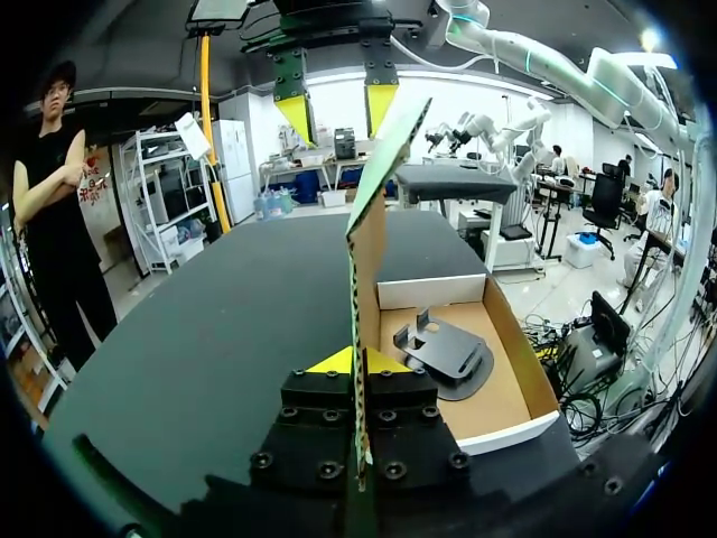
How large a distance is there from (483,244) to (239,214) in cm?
385.5

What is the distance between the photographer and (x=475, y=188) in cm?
118.6

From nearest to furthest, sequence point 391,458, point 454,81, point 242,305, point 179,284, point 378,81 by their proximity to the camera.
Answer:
point 391,458
point 378,81
point 242,305
point 179,284
point 454,81

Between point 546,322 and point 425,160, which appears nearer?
point 546,322

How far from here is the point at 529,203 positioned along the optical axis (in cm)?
154.4

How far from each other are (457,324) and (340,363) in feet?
0.63

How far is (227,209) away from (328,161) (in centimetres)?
202.6

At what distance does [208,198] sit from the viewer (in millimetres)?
3018

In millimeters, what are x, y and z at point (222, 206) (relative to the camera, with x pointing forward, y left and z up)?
(906, 615, 252)

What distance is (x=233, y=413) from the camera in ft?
0.54

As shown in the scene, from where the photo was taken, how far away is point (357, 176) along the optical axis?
168.27 inches

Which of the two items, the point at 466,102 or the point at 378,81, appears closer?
the point at 378,81

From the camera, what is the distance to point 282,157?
167.21 inches

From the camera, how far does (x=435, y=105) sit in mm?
3837

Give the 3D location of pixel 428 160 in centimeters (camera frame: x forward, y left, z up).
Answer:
(392.6, -124.4, 188.0)

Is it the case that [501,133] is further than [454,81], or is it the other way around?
[454,81]

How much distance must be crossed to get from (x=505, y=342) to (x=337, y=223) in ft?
1.67

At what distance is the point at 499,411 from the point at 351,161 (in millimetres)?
4385

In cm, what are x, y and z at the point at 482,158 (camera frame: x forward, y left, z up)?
(345.8, -212.8, 183.5)

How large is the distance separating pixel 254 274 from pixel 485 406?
407 mm

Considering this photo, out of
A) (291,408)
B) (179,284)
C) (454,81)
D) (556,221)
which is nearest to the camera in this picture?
(291,408)

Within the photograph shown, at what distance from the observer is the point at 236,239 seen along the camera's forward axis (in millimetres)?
610

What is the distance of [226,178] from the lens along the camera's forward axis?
337.9 centimetres
